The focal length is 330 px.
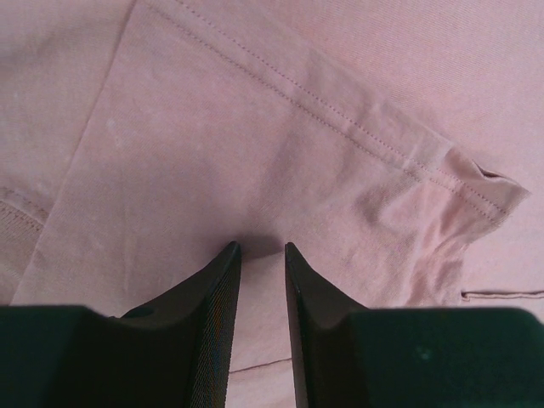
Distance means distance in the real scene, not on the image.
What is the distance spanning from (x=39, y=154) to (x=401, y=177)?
151 millimetres

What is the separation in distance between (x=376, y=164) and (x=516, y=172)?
90 millimetres

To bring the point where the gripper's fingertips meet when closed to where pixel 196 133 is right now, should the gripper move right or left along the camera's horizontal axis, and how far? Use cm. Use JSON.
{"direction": "left", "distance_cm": 2.3}

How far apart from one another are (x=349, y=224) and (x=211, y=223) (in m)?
0.067

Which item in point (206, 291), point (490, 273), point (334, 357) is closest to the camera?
point (334, 357)

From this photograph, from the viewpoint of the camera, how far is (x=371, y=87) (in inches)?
5.49

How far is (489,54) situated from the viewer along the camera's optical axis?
14.9cm

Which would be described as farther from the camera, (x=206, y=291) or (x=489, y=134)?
(x=489, y=134)

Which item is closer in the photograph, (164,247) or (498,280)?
(164,247)

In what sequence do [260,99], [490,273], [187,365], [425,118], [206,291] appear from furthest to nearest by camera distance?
[490,273]
[425,118]
[260,99]
[206,291]
[187,365]

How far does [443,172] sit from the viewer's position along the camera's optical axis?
167mm

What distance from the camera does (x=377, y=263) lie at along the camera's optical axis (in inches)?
7.02

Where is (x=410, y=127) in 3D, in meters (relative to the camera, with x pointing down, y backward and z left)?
(-0.037, -0.152, -0.063)

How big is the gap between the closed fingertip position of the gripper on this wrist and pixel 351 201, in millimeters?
49

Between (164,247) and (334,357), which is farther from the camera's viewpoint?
(164,247)

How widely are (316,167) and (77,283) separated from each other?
0.112m

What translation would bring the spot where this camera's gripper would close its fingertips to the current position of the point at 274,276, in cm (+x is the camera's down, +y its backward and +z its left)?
(1.5, -1.4, -0.7)

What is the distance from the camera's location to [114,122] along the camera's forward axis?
11.8 centimetres

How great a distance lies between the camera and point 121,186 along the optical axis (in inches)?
5.02

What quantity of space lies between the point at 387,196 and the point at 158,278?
0.374 feet

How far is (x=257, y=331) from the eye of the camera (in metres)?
0.175

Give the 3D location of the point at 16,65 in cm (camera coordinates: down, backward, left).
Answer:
(-4.5, -10.4, 8.1)

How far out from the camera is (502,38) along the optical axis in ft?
0.483

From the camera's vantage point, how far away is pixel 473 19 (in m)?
0.140

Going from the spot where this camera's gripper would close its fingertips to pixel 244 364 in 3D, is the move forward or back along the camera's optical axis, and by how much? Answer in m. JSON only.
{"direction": "forward", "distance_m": 0.033}

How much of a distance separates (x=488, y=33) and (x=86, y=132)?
170 mm

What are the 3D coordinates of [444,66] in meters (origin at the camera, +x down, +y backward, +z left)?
(-0.062, -0.145, -0.075)
